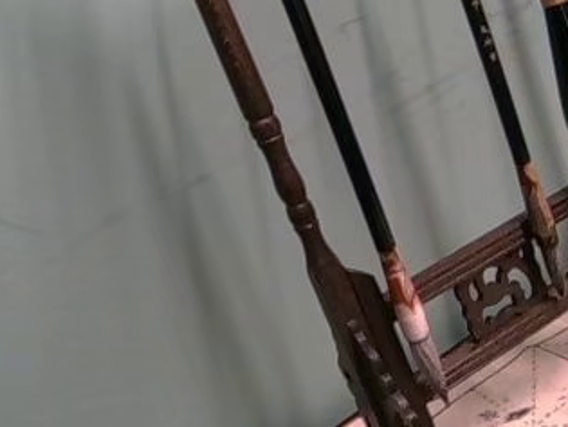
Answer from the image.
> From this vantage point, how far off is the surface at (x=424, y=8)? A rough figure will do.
41 cm
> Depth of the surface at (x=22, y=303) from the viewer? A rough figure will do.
36 cm
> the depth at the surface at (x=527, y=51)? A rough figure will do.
44 cm
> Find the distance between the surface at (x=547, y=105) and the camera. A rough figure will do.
45 cm
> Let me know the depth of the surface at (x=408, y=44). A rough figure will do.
41 cm
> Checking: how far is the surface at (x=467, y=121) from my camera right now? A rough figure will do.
43 cm
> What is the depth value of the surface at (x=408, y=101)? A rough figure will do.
42 cm
